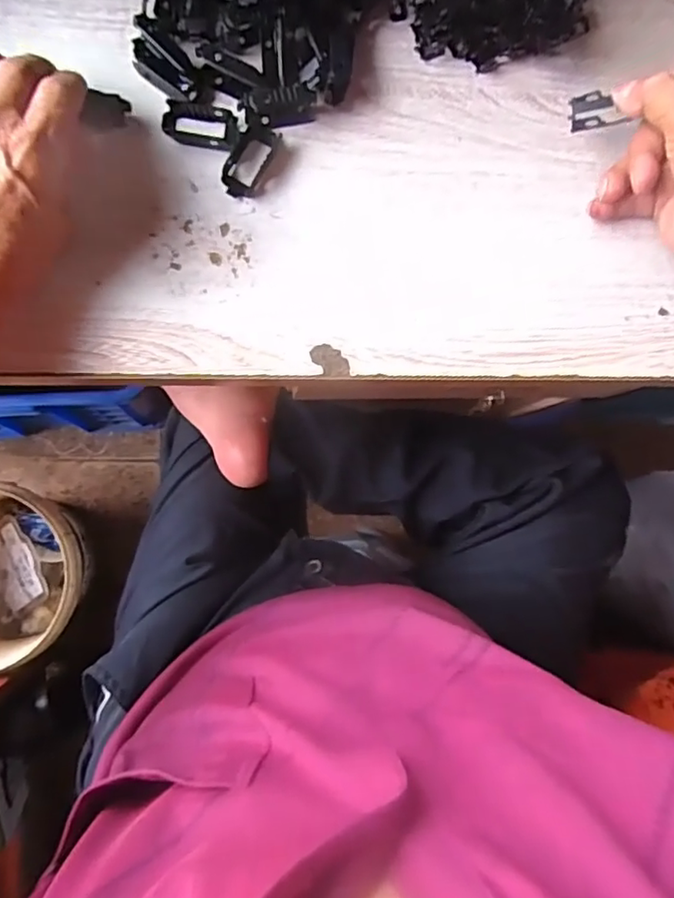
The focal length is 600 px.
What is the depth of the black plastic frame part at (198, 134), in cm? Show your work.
Edges: (161, 119), (239, 133)
Actual size ~ 5.0 cm
Size in pixels = sqrt((239 - 161)**2 + (133 - 119)**2) = 79 px
Depth = focal length * actual size / size in pixels = 600 * 5.0 / 79 = 38.0 cm
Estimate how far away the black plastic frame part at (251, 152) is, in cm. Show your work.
Edges: (267, 127), (231, 196)
Actual size ~ 5.0 cm
Size in pixels = sqrt((267 - 231)**2 + (196 - 127)**2) = 78 px
Depth = focal length * actual size / size in pixels = 600 * 5.0 / 78 = 38.5 cm
